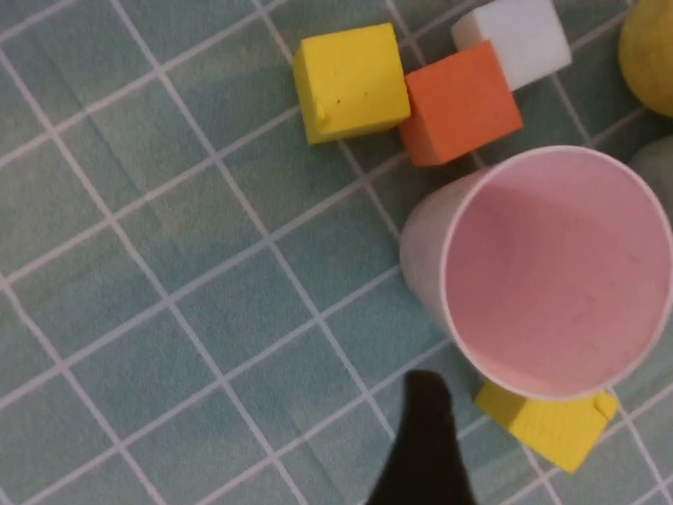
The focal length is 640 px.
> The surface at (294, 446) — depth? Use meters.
0.271
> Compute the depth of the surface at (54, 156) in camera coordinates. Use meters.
0.252
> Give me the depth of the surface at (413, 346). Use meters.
0.278
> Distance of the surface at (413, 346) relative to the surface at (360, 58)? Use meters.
0.122
